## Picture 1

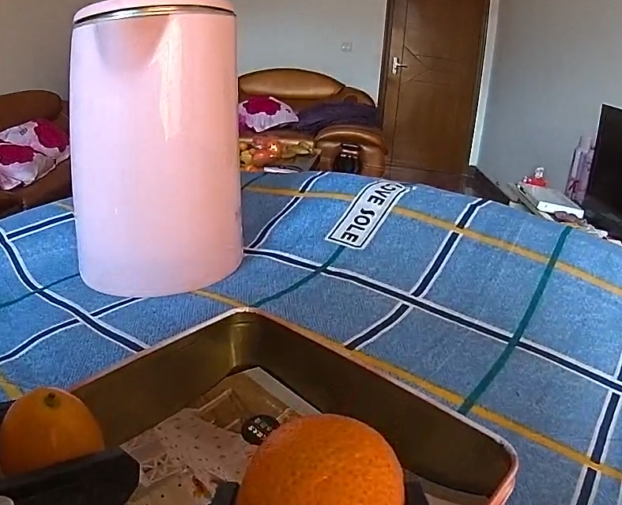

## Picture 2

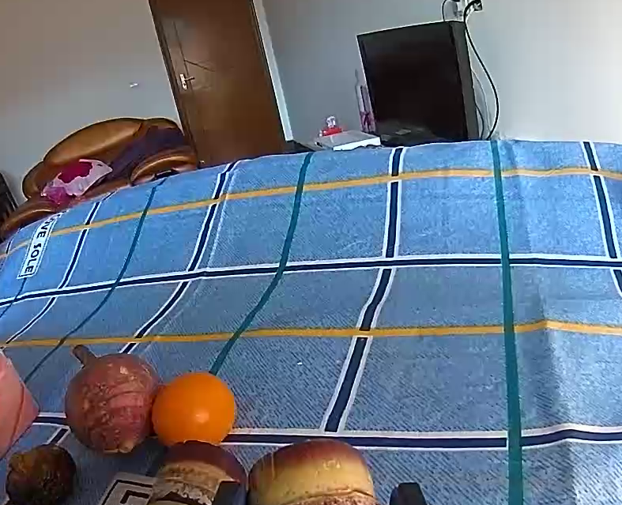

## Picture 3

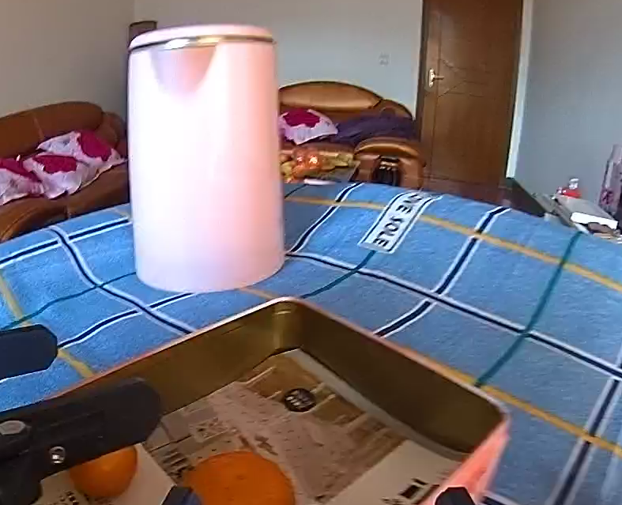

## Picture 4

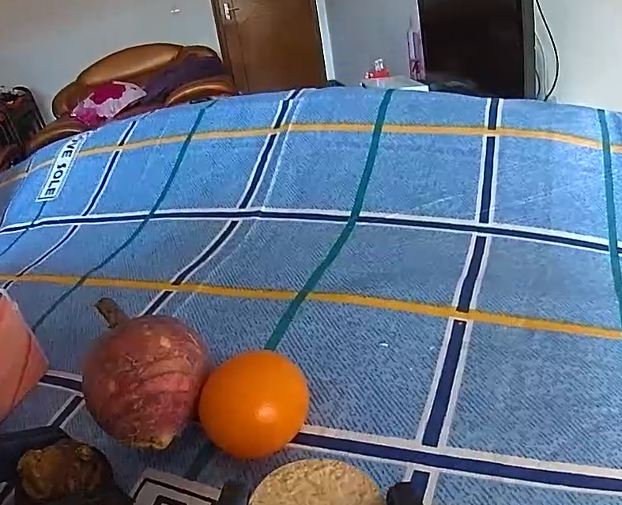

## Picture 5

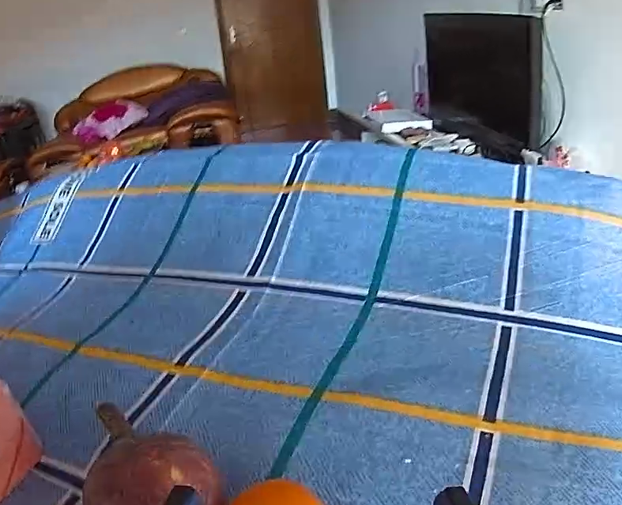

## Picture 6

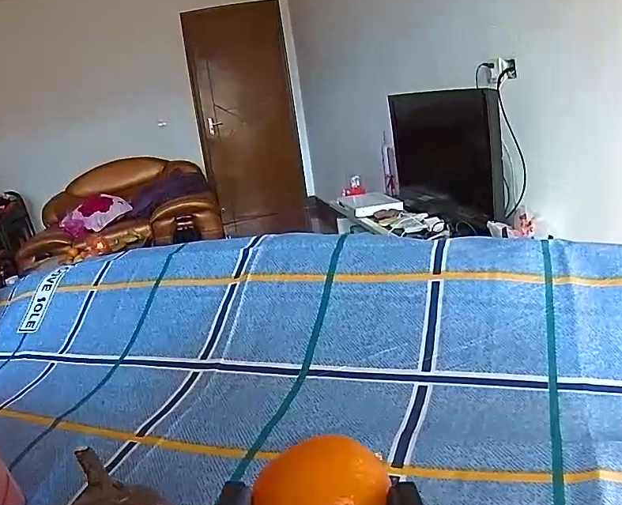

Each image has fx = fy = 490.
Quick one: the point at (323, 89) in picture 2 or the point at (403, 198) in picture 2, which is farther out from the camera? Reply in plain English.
The point at (323, 89) in picture 2 lies farther out.

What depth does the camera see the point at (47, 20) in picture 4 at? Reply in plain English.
Close to 339.2 cm.

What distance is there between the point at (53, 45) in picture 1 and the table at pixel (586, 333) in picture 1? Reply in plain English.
It comes to 416.8 cm.

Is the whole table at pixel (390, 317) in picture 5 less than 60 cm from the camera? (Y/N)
Y.

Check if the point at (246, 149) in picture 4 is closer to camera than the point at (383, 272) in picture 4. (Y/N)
N.

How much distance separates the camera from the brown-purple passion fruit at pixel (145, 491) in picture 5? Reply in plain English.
It's 12.4 cm away.

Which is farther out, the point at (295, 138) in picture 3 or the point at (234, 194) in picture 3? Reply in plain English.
The point at (295, 138) in picture 3 is the farther one.

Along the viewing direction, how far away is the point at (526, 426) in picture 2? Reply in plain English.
The depth is 17.2 cm.

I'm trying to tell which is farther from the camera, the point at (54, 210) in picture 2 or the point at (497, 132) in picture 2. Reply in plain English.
The more distant is the point at (54, 210) in picture 2.

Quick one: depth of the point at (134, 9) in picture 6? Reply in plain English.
Its depth is about 375.4 cm.

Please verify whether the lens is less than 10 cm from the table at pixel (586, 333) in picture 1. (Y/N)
N.

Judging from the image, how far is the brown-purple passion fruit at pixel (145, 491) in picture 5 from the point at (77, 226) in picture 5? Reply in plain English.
Approximately 32.0 cm.

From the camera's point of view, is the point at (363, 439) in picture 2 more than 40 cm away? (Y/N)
N.

